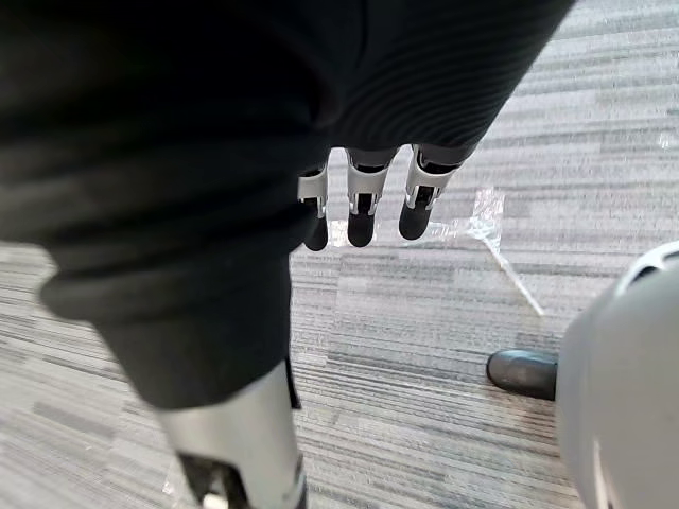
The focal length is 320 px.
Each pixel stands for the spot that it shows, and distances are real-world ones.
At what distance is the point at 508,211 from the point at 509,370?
0.258 metres

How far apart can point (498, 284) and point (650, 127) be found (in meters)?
0.343

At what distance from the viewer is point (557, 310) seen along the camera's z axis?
19.12 inches

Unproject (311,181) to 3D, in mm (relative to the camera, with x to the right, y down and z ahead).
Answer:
(-8, -35, 133)

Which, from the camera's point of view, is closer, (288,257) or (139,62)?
(139,62)

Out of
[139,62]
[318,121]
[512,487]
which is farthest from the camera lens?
[512,487]

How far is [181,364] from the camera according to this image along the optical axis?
6.1cm

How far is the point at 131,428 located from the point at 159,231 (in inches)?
32.16

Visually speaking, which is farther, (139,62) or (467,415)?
(467,415)

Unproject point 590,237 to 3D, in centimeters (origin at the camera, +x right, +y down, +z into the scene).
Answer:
(39.8, -4.5, 49.4)

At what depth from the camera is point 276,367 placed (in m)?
0.073

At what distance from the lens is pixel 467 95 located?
0.076 meters

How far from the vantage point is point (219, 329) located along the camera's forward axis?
0.062 meters

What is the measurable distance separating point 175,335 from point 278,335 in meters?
0.022

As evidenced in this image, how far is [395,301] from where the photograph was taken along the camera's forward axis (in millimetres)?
566

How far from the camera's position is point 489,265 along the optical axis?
531 millimetres

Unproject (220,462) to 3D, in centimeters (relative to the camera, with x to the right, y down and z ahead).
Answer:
(-2.3, 4.1, 6.6)

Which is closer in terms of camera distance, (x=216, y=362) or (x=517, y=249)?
(x=216, y=362)

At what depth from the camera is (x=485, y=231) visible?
54.6 centimetres

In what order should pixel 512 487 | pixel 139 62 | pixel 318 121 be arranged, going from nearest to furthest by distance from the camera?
pixel 139 62 < pixel 318 121 < pixel 512 487

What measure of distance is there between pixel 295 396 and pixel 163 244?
59mm

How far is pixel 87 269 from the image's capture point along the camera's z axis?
5.3 centimetres

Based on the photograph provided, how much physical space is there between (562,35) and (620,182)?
0.302m
